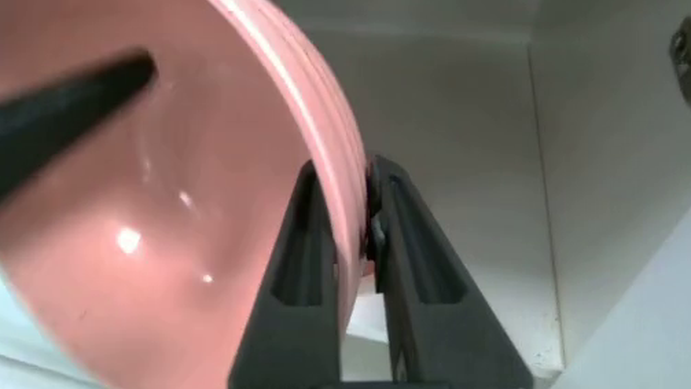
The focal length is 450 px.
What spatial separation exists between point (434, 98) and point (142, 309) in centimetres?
46.2

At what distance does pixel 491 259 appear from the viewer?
399 mm

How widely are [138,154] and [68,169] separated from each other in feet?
0.083

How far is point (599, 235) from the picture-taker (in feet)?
1.003

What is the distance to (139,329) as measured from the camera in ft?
0.533

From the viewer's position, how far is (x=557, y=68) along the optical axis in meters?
0.468

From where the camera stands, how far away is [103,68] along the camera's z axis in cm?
13.0

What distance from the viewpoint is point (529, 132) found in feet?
1.658

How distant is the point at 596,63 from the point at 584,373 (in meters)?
0.226

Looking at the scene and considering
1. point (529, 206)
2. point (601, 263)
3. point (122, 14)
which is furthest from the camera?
point (529, 206)

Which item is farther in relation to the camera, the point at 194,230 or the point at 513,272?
the point at 513,272

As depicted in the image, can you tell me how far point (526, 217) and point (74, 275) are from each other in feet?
1.237

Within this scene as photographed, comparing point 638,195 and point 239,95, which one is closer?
point 239,95

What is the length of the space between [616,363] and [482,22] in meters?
0.533

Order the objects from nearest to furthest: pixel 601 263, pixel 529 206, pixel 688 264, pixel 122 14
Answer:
pixel 122 14 < pixel 688 264 < pixel 601 263 < pixel 529 206

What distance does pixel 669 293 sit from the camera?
0.214 metres

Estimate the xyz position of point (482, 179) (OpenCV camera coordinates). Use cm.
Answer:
(13.8, -1.6, 46.2)

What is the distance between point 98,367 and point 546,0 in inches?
23.99

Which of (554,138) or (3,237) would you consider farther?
(554,138)

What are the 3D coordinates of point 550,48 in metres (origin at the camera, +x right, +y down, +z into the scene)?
(0.227, -0.163, 0.506)

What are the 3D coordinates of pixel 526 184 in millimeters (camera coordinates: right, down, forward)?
(179, -10, 455)

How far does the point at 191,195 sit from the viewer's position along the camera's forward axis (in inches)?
6.64

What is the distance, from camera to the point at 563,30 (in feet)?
1.520
